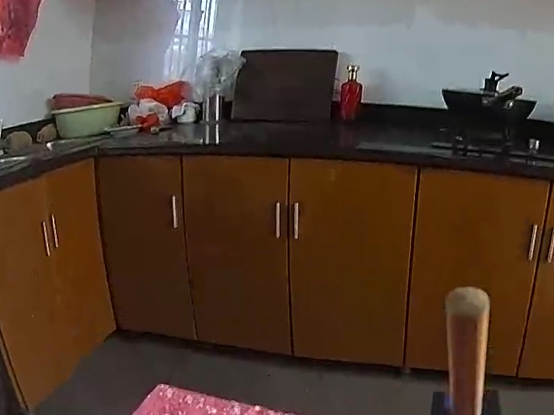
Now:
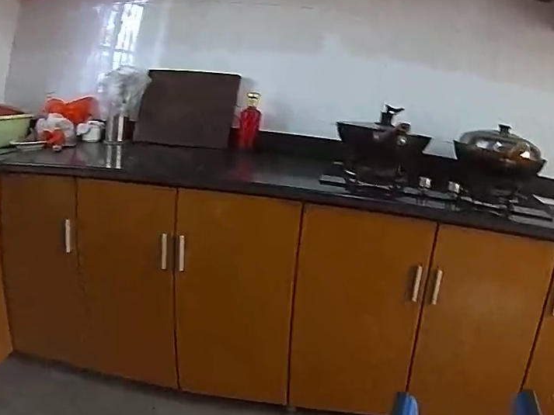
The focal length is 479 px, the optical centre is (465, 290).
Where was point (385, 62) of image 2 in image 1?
[480, 31]
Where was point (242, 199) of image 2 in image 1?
[357, 166]
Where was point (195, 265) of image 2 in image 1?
[309, 232]
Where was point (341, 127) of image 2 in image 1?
[447, 94]
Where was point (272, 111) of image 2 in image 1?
[372, 83]
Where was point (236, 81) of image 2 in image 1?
[333, 56]
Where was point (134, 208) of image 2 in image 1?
[244, 180]
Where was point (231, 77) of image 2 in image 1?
[327, 53]
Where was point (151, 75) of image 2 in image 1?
[244, 56]
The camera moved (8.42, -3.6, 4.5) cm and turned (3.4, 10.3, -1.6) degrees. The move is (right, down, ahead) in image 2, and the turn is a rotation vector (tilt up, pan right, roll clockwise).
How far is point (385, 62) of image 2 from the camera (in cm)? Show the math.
Match in image 1: (480, 31)
Lens distortion: too large to triangulate
Depth by eye ≈ 165.8 cm
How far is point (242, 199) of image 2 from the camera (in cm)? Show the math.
Match in image 1: (357, 166)
Lens distortion: too large to triangulate
Depth by eye ≈ 120.3 cm
